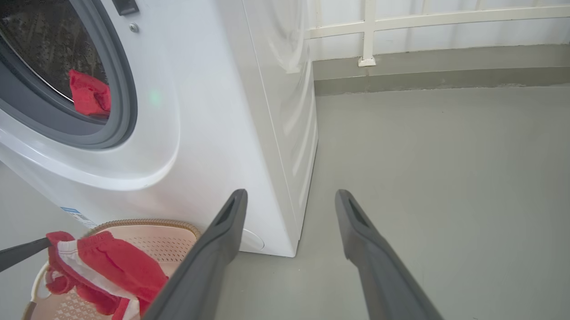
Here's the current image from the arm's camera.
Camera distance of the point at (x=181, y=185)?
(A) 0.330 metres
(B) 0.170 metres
(A)
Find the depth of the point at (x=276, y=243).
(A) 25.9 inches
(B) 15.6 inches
(B)
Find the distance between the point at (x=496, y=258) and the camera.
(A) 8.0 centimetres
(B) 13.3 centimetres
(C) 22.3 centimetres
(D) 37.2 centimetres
(D)
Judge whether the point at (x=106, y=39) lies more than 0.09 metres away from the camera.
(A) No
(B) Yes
(B)
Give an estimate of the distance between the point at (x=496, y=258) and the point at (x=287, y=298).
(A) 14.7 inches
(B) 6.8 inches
(A)
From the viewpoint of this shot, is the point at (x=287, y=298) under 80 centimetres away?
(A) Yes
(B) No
(A)
